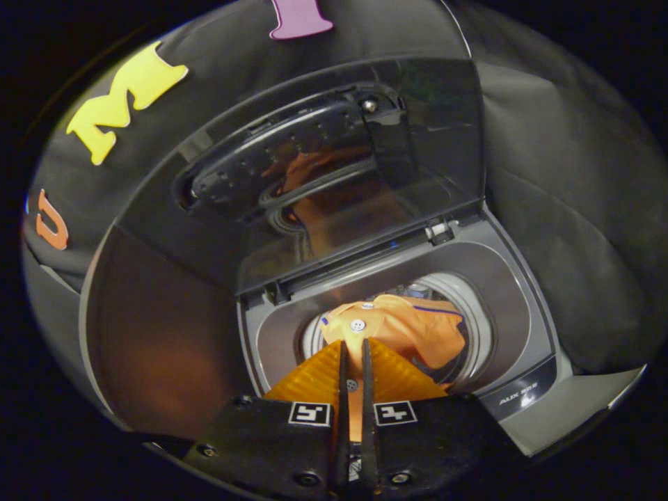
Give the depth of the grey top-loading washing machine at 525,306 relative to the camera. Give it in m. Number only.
0.147
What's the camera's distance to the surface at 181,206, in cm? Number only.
16.1
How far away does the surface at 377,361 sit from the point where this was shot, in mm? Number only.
105
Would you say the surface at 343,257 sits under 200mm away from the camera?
no
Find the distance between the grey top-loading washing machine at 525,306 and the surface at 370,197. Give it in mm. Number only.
193
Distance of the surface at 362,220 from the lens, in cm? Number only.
21.5
